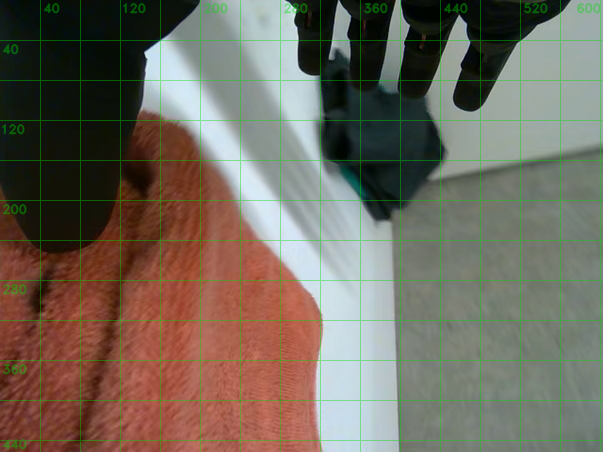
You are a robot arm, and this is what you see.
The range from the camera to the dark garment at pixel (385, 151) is 0.472 m.
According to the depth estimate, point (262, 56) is 0.358 m from the camera.
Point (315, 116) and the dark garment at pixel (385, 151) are 0.100 m apart.
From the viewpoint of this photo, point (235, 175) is 0.288 m away.
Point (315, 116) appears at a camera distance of 0.467 m.
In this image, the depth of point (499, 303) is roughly 0.668 m.
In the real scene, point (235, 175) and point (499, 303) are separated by 0.591 m, point to point.
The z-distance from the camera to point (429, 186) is 0.894 m.
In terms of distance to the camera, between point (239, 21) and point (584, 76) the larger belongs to point (584, 76).
